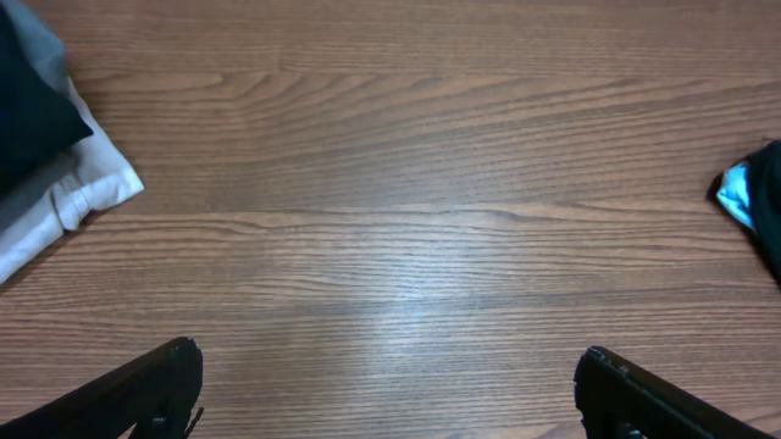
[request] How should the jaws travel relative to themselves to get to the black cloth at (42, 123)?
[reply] The fingertips need to go 0.184 m to the left, 0.027 m up and 0.137 m forward.
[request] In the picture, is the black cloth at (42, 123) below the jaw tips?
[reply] No.
